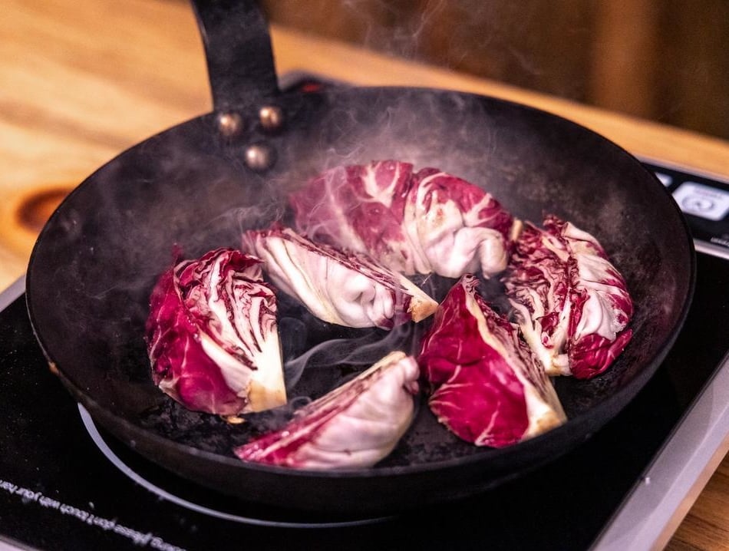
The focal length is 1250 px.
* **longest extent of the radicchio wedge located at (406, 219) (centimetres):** 10.0
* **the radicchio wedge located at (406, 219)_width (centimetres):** 4.8
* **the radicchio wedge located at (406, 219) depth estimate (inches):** 22.2
